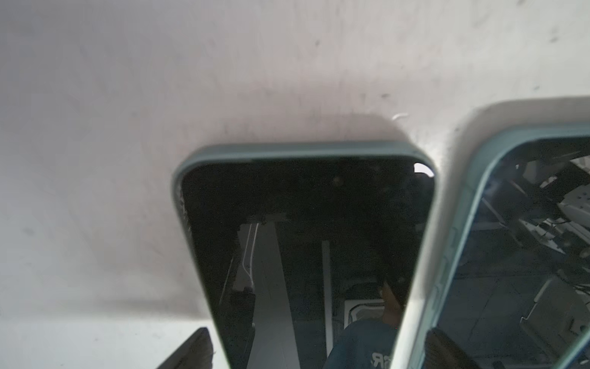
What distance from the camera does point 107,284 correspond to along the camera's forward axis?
0.309ft

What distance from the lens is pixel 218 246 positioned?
0.272ft

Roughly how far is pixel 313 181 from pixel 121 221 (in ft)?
0.203

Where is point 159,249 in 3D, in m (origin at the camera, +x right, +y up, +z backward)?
(-0.045, -0.021, -0.088)

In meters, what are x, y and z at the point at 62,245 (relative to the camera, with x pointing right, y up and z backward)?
(-0.075, -0.019, -0.086)

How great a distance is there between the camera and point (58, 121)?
6.9 cm

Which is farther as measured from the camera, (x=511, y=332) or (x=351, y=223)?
(x=511, y=332)

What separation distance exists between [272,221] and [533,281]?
0.329 feet

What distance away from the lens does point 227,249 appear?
83 millimetres

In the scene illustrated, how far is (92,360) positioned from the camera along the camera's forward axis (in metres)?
0.114

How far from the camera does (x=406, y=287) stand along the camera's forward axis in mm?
91

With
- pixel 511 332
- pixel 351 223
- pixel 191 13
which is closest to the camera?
pixel 191 13

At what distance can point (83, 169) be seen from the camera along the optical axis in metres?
0.074

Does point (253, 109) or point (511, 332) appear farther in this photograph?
point (511, 332)

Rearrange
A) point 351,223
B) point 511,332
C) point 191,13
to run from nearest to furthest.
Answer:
point 191,13
point 351,223
point 511,332

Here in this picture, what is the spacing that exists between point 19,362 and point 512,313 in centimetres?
20.9

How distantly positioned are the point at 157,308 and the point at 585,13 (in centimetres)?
15.3

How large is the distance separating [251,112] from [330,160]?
0.079 ft

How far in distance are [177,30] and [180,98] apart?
14mm

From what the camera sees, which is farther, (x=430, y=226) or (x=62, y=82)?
(x=430, y=226)

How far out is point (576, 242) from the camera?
8.1 cm

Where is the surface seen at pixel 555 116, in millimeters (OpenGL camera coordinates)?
(73, 18, -67)

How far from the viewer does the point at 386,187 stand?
0.073 metres
